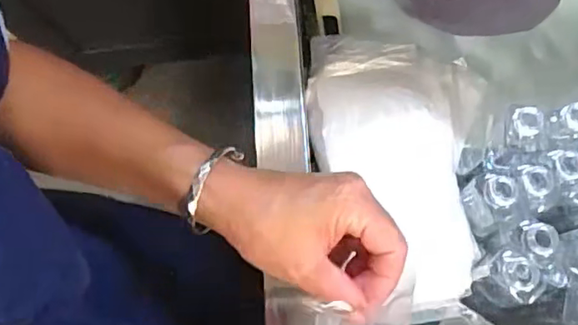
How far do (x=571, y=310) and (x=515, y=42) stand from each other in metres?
0.212

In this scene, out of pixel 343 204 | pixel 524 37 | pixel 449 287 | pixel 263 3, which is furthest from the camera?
pixel 263 3

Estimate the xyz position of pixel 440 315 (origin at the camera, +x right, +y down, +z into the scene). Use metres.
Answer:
(0.107, 0.108, 0.400)

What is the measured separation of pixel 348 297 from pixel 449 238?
12.3 centimetres

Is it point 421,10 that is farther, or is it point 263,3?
point 263,3

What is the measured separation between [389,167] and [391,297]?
0.371ft

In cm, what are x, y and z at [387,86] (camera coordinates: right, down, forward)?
(7.2, -5.6, 41.0)

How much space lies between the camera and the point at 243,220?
12.35 inches

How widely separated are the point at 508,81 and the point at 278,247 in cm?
24.6

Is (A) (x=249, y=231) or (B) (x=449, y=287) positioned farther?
(B) (x=449, y=287)

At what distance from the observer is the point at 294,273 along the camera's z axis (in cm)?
31.4

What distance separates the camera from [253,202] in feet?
1.024

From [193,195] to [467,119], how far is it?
0.747ft

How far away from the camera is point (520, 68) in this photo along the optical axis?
0.446 m

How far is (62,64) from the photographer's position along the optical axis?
35.8 centimetres

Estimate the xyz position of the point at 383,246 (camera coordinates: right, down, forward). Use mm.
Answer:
(52, 46, 312)

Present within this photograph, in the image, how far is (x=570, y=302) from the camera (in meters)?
0.389

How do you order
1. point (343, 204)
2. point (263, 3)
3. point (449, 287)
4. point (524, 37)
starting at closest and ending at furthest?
point (343, 204), point (449, 287), point (524, 37), point (263, 3)

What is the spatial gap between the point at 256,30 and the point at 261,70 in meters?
0.082

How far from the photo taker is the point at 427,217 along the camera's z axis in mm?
406

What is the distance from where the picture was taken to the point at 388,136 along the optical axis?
401mm

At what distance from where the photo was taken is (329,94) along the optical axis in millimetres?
412
